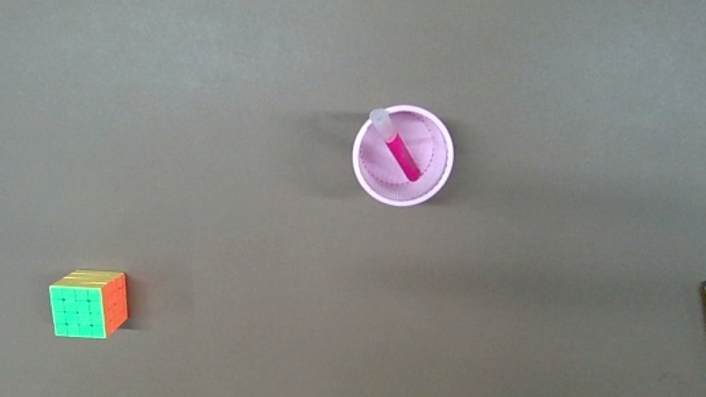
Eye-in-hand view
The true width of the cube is 82 mm.
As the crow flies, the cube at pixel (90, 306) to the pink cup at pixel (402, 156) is 366 mm.
